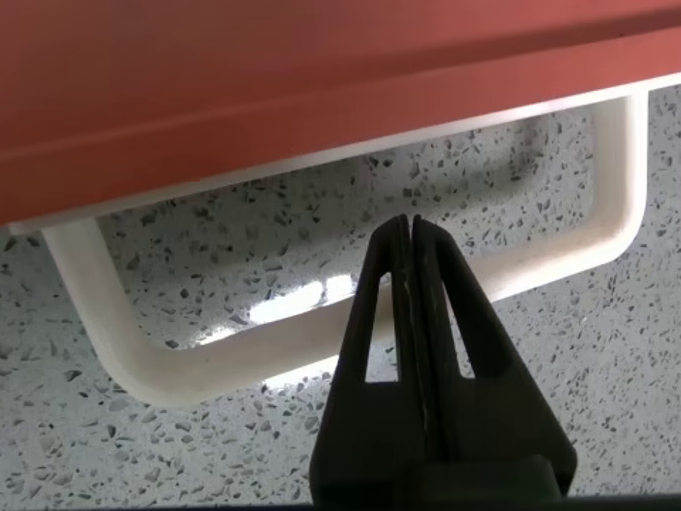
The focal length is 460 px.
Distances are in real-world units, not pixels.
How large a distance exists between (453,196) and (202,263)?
0.087 metres

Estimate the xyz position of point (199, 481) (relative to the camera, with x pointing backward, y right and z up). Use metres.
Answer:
(-0.161, -0.048, -0.078)

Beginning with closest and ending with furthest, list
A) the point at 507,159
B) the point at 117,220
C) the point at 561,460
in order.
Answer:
1. the point at 561,460
2. the point at 117,220
3. the point at 507,159

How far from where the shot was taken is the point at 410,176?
15.4 cm

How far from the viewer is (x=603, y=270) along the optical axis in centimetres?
18.8

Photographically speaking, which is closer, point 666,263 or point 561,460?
point 561,460

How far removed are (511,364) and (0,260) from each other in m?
0.132

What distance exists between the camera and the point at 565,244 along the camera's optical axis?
0.125 meters

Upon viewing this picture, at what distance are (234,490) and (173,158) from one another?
141mm

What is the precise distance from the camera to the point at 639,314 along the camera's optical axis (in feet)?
0.659

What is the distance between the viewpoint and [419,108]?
0.070m

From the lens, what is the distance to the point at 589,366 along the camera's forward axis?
0.657 ft

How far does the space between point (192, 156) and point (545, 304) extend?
16.3cm

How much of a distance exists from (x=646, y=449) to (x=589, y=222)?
17.1 cm

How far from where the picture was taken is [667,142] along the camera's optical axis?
0.181 meters

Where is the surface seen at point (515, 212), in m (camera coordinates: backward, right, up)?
(-0.169, 0.066, 0.016)

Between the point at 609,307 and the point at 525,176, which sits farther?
the point at 609,307

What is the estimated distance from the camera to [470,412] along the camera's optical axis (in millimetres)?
68

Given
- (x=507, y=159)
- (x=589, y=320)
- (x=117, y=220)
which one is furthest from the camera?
(x=589, y=320)

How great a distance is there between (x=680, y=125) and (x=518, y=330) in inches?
4.33

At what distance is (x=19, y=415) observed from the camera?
13.9 cm

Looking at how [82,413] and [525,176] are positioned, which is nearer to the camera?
[82,413]

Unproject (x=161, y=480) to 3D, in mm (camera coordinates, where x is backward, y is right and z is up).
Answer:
(-157, -59, -75)
